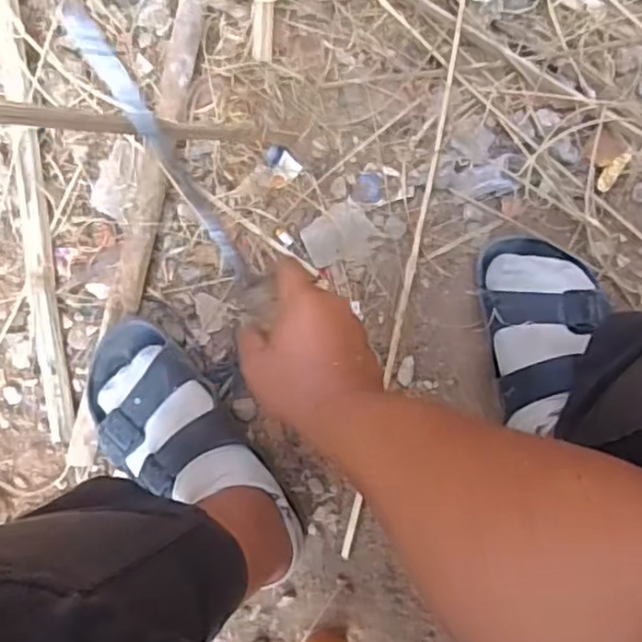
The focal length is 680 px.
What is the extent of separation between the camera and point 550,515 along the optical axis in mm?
261

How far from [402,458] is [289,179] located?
14.66 inches

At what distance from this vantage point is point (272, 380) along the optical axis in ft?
1.491

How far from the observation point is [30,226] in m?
0.632

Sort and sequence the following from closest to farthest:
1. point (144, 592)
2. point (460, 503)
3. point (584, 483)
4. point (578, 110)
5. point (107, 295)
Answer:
1. point (584, 483)
2. point (460, 503)
3. point (144, 592)
4. point (578, 110)
5. point (107, 295)

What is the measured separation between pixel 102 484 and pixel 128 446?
105 mm

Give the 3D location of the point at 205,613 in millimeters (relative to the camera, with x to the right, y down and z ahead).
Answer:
(-75, 189, 454)

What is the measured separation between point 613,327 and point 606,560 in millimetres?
278

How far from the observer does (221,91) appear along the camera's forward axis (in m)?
0.607

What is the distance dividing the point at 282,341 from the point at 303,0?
1.159ft

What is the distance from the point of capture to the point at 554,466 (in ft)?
0.892

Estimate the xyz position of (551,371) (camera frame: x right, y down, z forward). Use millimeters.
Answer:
(185, 40, 545)

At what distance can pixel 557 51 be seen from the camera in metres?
0.590

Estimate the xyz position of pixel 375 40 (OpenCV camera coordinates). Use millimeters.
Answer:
(50, -258, 605)

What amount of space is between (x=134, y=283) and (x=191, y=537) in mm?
268

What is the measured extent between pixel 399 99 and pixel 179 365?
318 millimetres

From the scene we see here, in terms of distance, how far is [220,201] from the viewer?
625mm

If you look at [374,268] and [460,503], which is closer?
[460,503]

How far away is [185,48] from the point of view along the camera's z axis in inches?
23.41

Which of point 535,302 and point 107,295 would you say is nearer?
point 535,302

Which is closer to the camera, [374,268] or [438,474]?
[438,474]

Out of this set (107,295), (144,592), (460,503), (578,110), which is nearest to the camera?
(460,503)

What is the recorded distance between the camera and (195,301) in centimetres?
65.0
